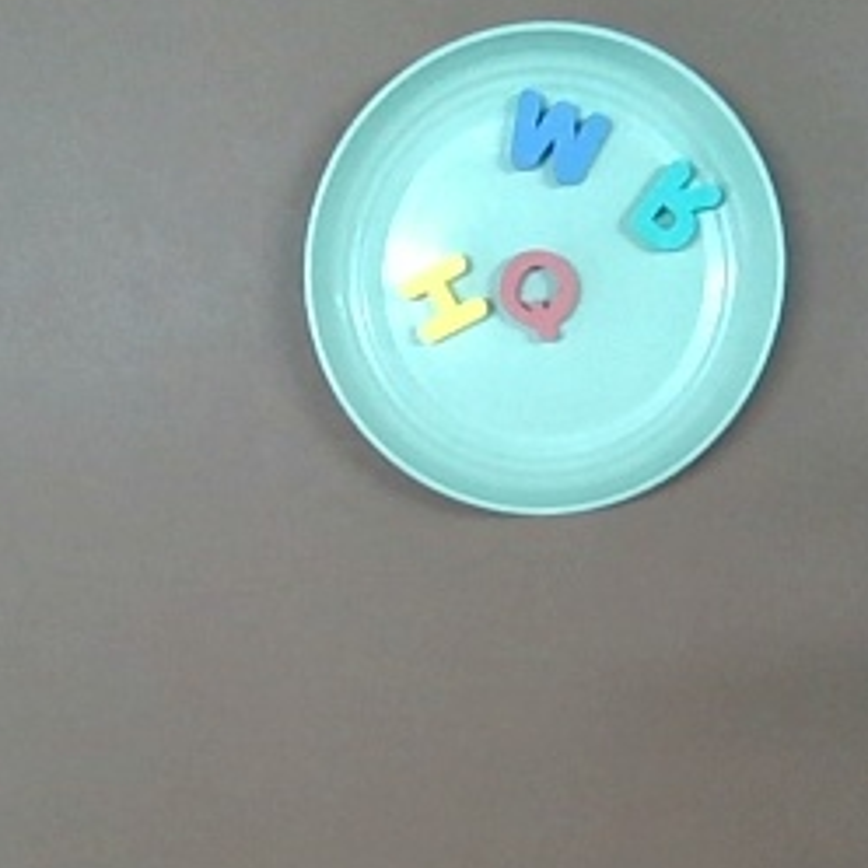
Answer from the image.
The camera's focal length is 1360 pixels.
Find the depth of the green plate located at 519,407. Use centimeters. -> ~59.5 centimeters
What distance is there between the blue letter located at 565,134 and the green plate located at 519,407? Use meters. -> ~0.115 meters
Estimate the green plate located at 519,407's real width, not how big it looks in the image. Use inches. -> ~7.8 inches
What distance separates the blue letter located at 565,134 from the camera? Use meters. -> ~0.568 meters
